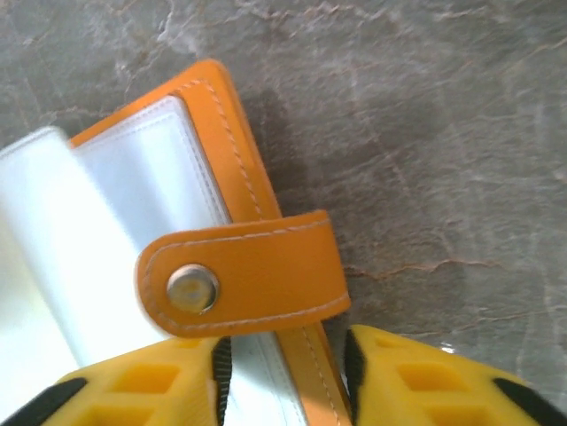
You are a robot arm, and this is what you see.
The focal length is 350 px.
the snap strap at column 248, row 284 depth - 2.7 in
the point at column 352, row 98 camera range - 3.6 in
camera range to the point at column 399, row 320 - 4.0 in
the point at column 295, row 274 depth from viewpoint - 2.8 in
